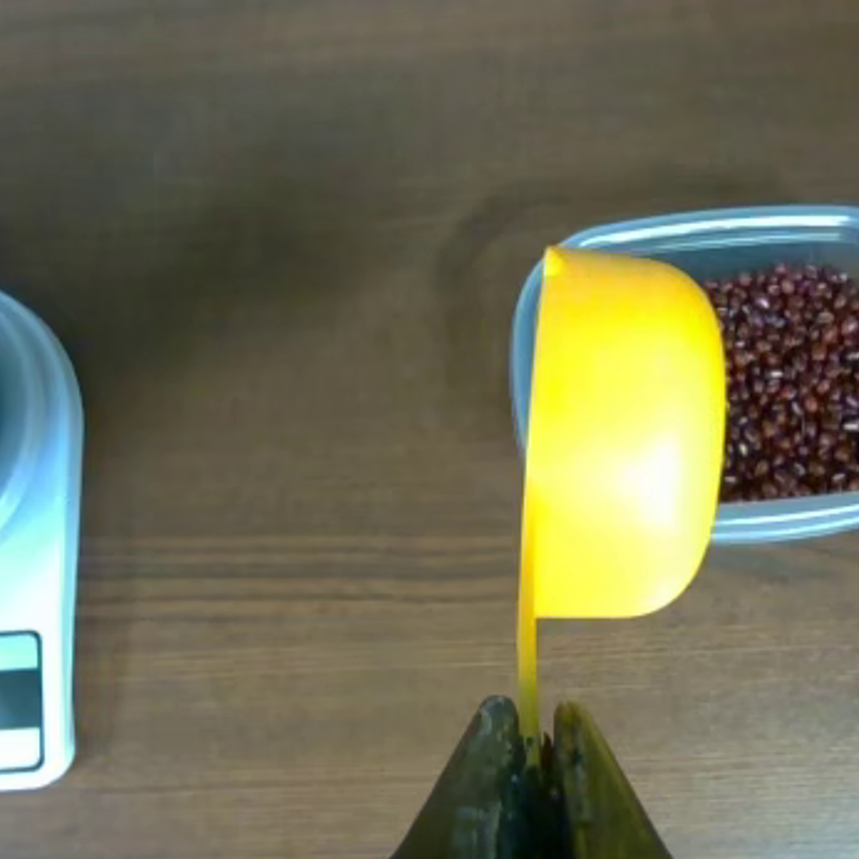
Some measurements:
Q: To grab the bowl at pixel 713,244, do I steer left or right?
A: Right.
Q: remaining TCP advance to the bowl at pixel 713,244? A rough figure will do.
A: Approximately 24 cm.
